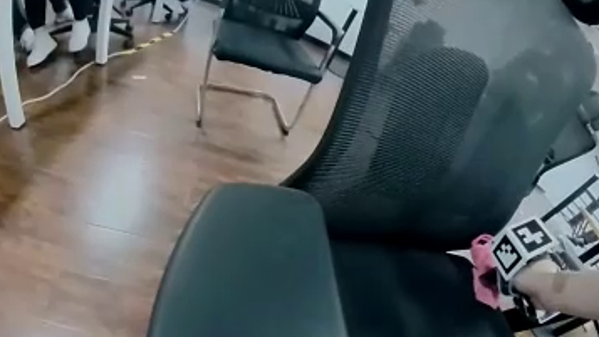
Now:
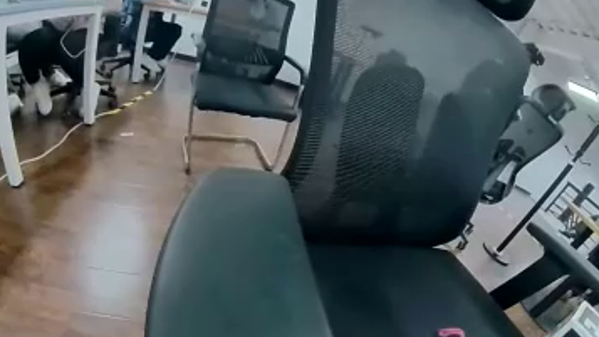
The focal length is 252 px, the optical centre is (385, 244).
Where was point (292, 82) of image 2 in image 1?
[323, 40]
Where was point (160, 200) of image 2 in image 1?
[167, 153]
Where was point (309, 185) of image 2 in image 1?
[338, 174]
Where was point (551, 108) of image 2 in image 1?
[591, 116]
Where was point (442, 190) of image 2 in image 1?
[482, 191]
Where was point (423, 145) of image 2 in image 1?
[471, 144]
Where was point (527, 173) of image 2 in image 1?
[551, 176]
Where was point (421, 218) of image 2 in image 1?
[451, 222]
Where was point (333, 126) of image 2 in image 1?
[376, 109]
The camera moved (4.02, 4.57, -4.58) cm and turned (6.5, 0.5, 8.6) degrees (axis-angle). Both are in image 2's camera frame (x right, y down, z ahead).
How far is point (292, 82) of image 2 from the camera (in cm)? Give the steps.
Match in image 1: (323, 40)
Lens distortion: too large to triangulate
Depth by eye ~ 258.6 cm
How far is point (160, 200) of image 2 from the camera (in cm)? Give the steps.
Match in image 1: (167, 153)
Lens distortion: too large to triangulate
Depth by eye ~ 85.3 cm
